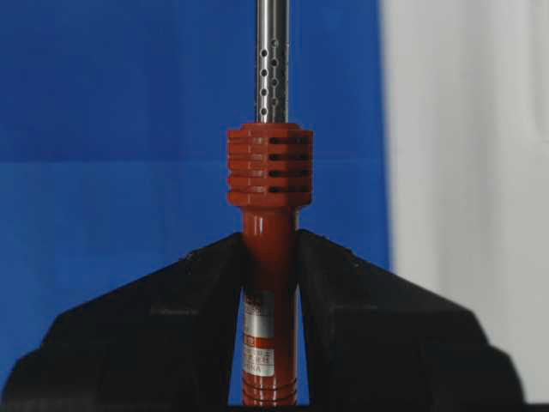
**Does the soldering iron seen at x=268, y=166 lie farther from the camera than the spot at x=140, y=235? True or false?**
False.

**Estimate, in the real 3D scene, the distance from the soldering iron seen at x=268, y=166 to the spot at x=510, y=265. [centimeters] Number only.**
20.8

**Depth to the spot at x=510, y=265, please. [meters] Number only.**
0.307

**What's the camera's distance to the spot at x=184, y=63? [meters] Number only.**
0.293

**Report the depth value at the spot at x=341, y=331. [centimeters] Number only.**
7.9

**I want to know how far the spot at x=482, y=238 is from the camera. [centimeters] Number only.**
30.5

